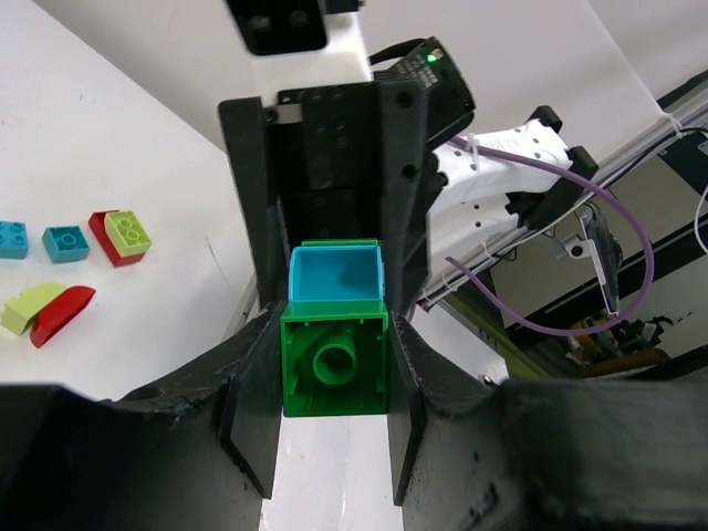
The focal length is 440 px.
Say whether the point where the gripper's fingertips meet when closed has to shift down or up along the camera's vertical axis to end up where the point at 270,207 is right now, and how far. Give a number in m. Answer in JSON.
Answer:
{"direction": "up", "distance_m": 0.045}

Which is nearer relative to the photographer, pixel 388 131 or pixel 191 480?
pixel 191 480

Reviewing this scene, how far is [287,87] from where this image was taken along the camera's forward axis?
0.21 metres

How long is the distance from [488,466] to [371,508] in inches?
22.59

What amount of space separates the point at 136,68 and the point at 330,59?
2.242 ft

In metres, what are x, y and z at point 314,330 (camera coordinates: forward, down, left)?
(0.130, 0.018, 0.012)

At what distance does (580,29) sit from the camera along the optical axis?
0.62 metres

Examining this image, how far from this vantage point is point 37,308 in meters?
0.38

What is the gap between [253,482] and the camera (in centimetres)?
9.5

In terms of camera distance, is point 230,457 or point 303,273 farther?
point 303,273

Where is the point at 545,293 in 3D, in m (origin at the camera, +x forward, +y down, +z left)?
(3.613, 0.202, -1.602)

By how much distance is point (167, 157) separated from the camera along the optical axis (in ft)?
2.15

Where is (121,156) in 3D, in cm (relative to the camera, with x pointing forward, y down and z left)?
(59.2, -15.5, 32.0)

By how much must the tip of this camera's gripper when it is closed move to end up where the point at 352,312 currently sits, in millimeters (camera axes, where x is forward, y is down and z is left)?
(-21, -4, -6)

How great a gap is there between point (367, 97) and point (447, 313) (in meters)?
0.84

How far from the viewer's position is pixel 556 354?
13.712ft

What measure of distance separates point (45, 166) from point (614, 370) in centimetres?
475.6

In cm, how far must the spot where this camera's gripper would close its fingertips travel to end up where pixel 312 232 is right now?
9.2

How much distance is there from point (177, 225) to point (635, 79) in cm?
71.2

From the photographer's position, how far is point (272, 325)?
123mm

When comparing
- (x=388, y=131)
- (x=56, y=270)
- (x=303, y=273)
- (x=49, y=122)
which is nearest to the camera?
(x=303, y=273)

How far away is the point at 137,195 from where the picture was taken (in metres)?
0.57

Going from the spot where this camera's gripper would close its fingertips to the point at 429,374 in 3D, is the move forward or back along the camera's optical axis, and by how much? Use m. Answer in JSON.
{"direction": "back", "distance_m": 0.062}

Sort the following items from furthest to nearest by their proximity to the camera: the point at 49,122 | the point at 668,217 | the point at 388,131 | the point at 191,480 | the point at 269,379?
the point at 668,217 > the point at 49,122 > the point at 388,131 > the point at 269,379 > the point at 191,480

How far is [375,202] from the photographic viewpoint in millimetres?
226

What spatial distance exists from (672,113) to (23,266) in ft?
2.91

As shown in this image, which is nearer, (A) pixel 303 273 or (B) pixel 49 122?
(A) pixel 303 273
